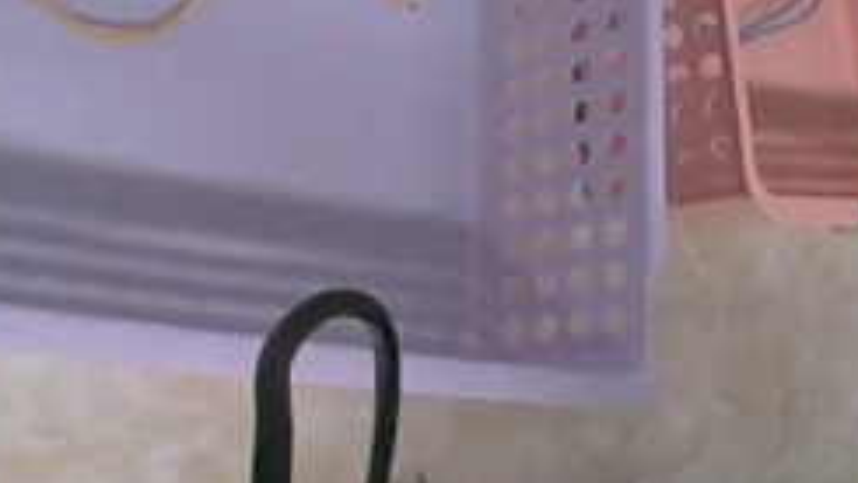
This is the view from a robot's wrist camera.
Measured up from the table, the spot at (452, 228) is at 0.0cm.
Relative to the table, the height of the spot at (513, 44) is 2.2cm.
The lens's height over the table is 37.9cm.
